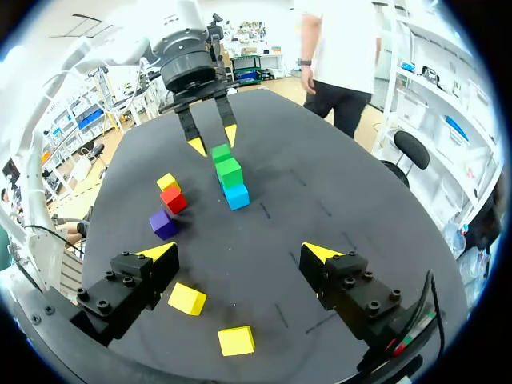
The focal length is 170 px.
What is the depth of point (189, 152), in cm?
38.6
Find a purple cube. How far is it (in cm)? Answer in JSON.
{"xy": [161, 222], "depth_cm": 22.0}
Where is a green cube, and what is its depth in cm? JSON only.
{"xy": [228, 168], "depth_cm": 23.6}
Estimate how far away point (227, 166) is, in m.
0.240
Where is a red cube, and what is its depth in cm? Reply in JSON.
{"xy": [171, 196], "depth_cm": 25.2}
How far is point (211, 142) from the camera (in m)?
0.405
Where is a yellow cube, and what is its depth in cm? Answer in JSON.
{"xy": [186, 299], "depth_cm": 14.4}
